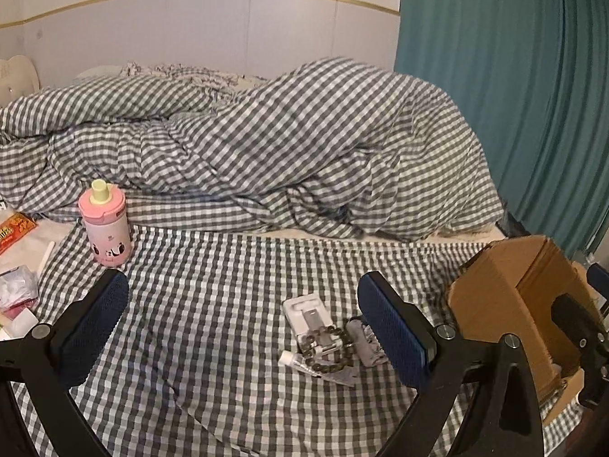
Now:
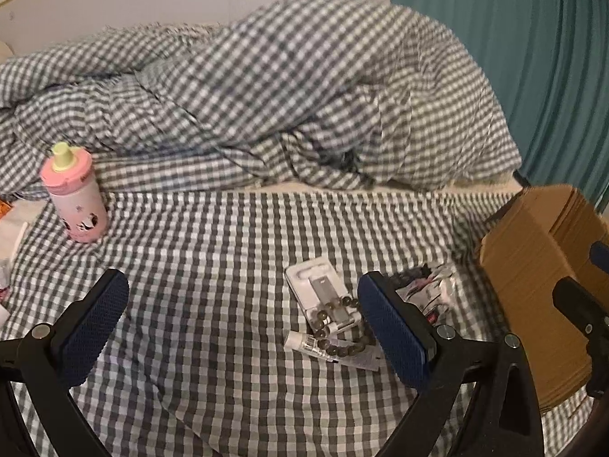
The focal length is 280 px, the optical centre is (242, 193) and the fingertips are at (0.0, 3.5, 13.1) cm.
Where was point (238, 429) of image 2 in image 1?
[238, 424]
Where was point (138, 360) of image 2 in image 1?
[157, 367]
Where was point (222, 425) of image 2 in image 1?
[225, 421]
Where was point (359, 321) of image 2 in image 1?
[341, 346]
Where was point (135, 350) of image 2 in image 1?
[156, 359]
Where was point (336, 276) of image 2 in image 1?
[324, 309]
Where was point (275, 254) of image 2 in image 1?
[275, 289]
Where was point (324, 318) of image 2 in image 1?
[312, 342]
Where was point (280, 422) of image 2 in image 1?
[272, 421]
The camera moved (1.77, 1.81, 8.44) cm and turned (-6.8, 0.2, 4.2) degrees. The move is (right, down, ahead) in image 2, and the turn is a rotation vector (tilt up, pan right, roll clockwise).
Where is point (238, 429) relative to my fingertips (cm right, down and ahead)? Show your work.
Same point in image 1: (238, 424)
Lens distortion: too large to triangulate
Depth ~ 20.3 cm
Right of the camera ~ -0.4 cm
Down from the camera ~ 23.2 cm
From the fingertips = (right, down, depth) - fingertips = (-0.4, 23.2, 20.3) - (0.0, 3.5, 13.1) = (-0.4, 19.7, 7.2) cm
Would the fingertips close on that exact spot? no
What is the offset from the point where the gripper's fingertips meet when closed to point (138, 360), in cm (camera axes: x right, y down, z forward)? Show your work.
Same point in image 1: (157, 367)
Lens distortion: too large to triangulate
Depth ~ 26.4 cm
Right of the camera ~ -11.9 cm
Down from the camera ~ 19.2 cm
From the fingertips = (right, down, depth) - fingertips = (-11.9, 19.2, 26.4) - (0.0, 3.5, 13.1) = (-11.9, 15.7, 13.3) cm
Would the fingertips close on that exact spot? no
